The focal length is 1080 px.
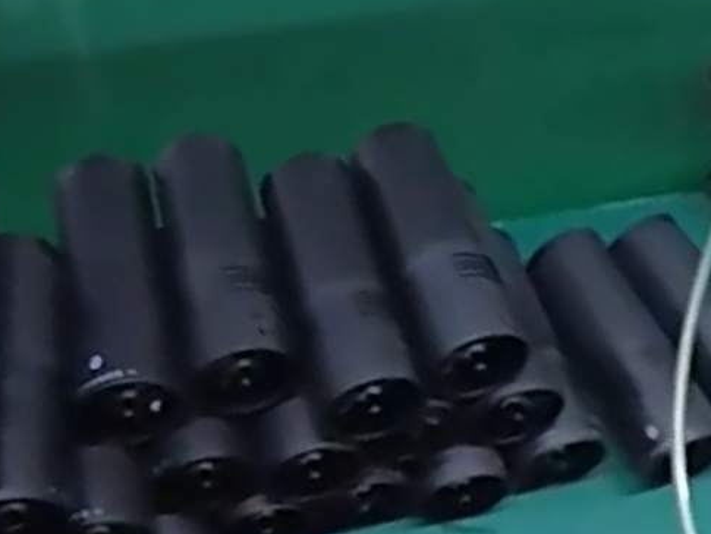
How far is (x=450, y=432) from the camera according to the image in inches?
23.82

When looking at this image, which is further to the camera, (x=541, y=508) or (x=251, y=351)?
(x=541, y=508)

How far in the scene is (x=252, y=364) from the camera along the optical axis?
1.790 feet

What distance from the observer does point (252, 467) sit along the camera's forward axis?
0.575m

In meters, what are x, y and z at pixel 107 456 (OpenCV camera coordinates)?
(-0.128, 0.098, 0.558)

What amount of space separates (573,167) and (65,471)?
783 millimetres

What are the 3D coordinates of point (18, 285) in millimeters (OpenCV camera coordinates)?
(-179, 10, 570)

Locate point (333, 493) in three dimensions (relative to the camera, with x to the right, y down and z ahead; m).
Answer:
(-0.012, 0.125, 0.603)

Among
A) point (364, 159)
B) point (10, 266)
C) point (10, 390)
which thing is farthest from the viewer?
point (364, 159)

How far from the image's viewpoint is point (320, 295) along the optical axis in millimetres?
543

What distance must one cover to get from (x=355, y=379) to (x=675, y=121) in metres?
0.730

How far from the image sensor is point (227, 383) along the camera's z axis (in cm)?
54.8

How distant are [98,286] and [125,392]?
62 millimetres

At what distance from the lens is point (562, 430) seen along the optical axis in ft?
2.028

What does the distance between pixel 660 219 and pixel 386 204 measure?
221 millimetres

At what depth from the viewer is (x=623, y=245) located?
0.730 metres

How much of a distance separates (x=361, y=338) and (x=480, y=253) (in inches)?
3.61

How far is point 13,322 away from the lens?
21.74 inches

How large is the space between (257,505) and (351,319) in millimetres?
130

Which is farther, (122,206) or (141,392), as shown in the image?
(122,206)

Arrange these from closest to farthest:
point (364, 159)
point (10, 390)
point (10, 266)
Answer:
point (10, 390) < point (10, 266) < point (364, 159)

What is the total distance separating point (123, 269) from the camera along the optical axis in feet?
1.932

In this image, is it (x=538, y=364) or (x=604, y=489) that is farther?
(x=604, y=489)
